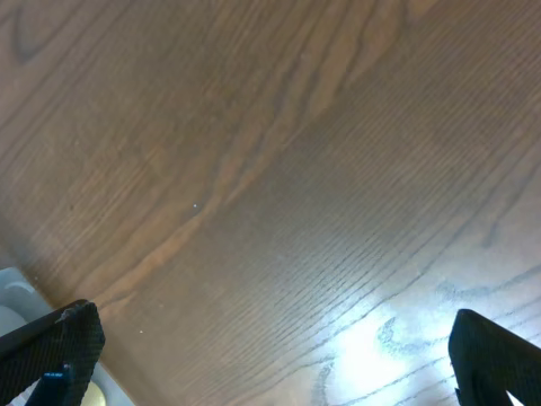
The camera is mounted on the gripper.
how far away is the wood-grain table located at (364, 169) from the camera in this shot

31.4 centimetres

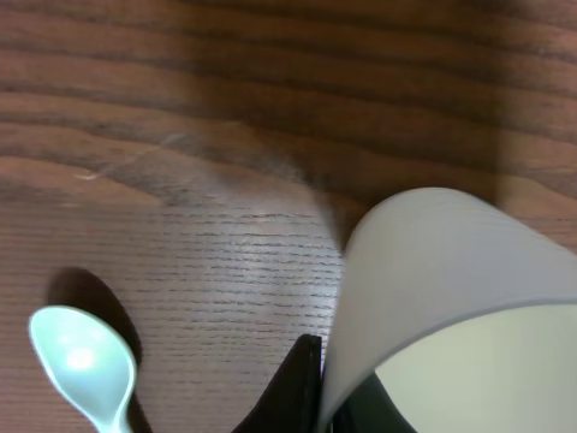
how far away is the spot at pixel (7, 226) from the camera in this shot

14.0 centimetres

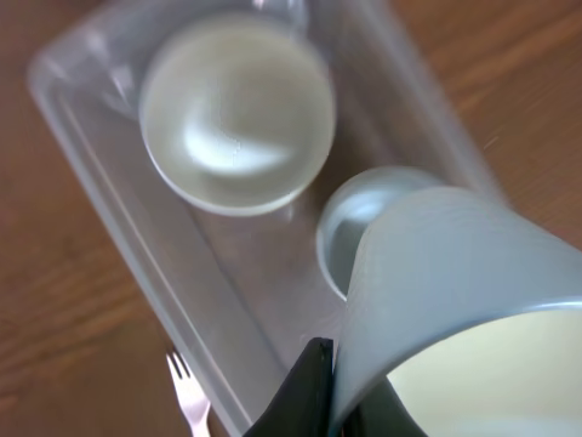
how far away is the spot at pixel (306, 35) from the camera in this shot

30.5 centimetres

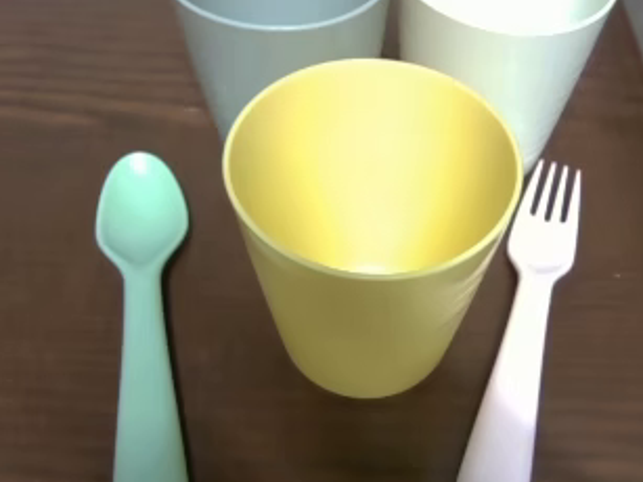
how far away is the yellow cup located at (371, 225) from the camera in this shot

23.1 centimetres

